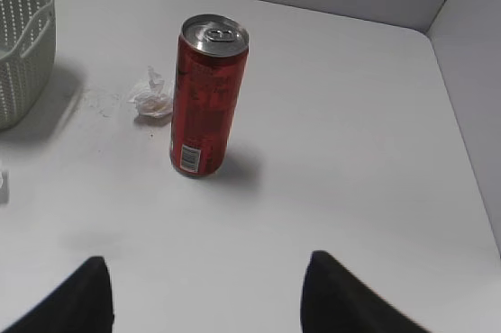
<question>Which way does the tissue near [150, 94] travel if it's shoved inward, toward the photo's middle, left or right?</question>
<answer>Right</answer>
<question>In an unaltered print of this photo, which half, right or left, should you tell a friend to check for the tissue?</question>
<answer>Left</answer>
